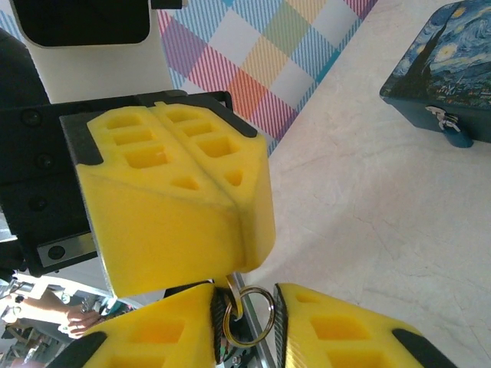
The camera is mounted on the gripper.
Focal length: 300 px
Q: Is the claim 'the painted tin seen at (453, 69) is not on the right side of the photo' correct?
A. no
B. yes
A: A. no
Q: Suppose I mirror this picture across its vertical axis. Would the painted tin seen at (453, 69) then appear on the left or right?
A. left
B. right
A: A. left
